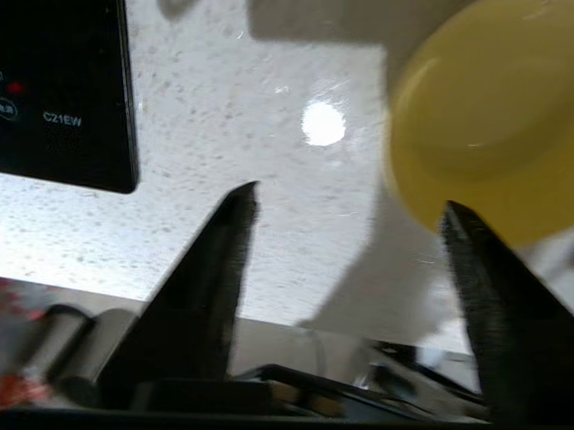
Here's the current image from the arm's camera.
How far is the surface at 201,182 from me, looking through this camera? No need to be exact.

11 inches

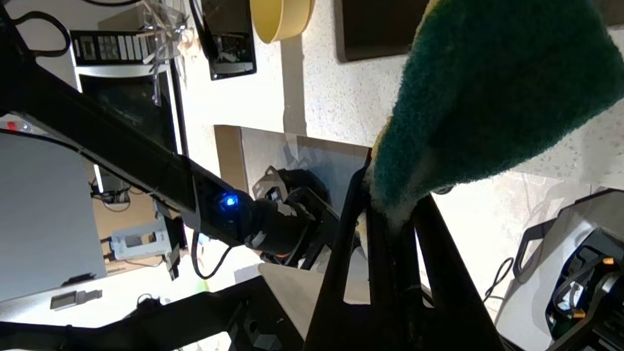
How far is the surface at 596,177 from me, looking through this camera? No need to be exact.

11 inches

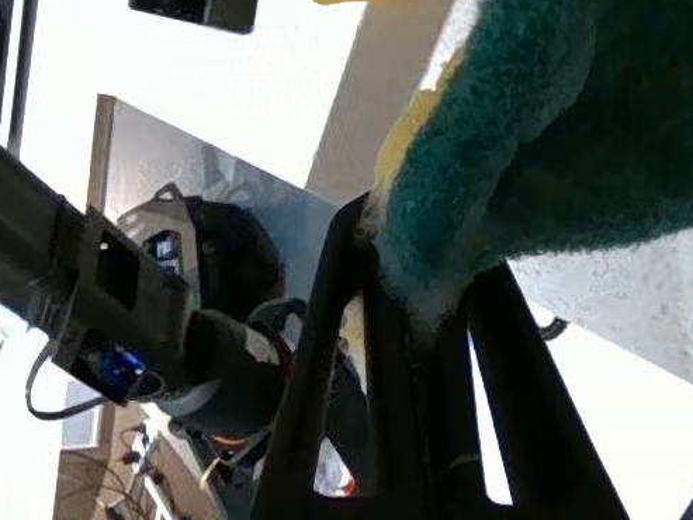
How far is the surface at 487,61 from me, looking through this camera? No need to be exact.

4 inches

